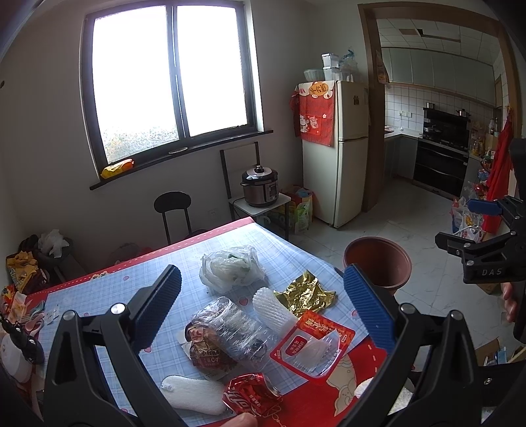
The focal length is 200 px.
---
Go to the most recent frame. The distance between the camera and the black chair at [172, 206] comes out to 115 centimetres.
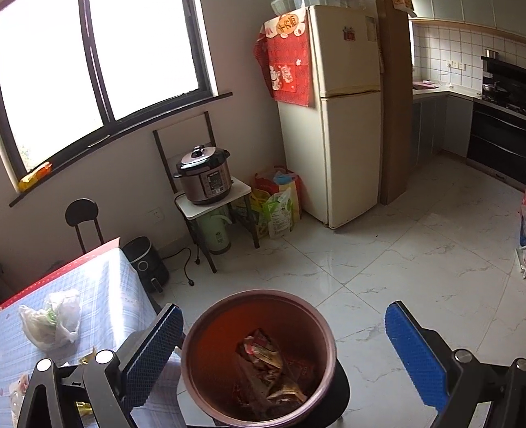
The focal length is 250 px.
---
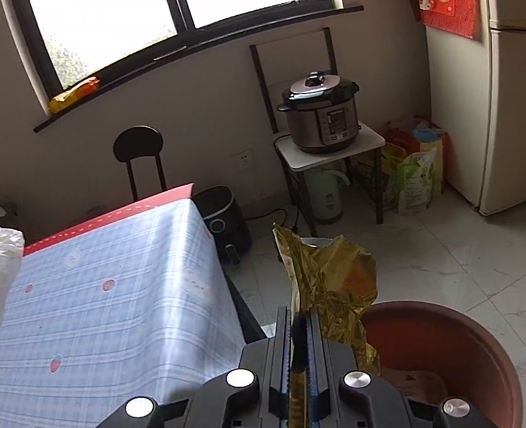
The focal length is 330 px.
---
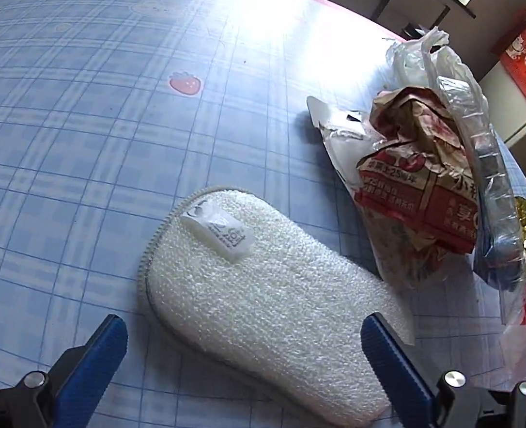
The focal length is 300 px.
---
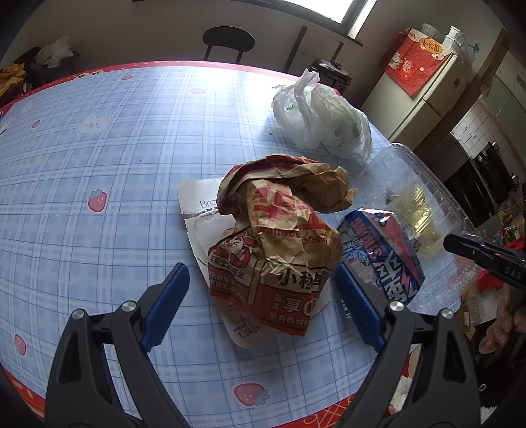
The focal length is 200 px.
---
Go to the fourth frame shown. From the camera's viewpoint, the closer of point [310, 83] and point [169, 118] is point [169, 118].
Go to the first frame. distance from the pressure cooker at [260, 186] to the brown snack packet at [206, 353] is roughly 123 centimetres
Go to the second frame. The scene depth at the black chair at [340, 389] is 47 centimetres.
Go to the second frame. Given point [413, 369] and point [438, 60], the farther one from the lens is point [438, 60].
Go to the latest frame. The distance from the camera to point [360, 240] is 19 centimetres.
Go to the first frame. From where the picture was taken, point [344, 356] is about 33 centimetres away.
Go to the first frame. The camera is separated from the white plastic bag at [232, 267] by 52 centimetres.
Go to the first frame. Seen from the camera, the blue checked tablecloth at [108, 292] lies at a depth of 52 centimetres.
